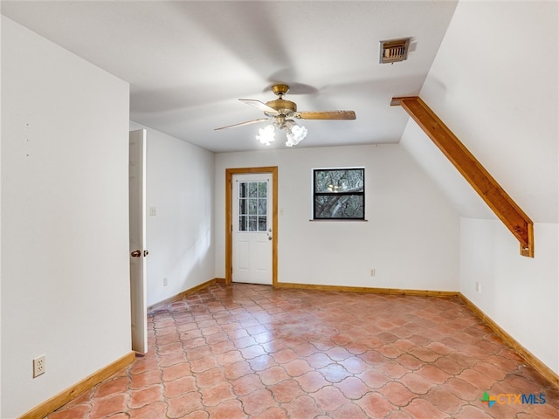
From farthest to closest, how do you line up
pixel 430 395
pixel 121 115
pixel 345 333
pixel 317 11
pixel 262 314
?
pixel 262 314, pixel 345 333, pixel 121 115, pixel 430 395, pixel 317 11

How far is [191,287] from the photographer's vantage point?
4.79 m

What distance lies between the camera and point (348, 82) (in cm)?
255

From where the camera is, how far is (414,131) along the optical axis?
3.69m

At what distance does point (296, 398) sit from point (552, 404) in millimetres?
1692

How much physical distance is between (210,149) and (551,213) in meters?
4.45

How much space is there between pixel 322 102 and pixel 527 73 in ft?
5.65

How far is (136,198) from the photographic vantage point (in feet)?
8.98

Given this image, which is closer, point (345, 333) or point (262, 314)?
point (345, 333)

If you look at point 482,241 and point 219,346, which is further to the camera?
point 482,241

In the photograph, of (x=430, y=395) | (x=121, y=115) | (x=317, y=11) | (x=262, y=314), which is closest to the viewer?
(x=317, y=11)

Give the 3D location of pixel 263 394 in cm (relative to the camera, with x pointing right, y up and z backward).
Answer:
(-11, -129, -215)

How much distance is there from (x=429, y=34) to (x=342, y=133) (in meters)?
2.35

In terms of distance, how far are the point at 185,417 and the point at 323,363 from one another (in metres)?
1.16

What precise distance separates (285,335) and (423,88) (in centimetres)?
264

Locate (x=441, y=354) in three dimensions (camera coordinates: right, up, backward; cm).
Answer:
(144, -129, -275)

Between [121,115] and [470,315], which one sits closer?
[121,115]

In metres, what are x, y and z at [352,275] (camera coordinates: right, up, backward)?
(1.16, -1.05, -4.93)

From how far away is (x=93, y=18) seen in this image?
5.77 ft

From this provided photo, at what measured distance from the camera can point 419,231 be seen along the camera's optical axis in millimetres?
4688

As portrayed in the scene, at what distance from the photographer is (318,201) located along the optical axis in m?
5.21

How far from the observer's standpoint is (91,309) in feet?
7.45

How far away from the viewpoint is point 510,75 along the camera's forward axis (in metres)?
1.66
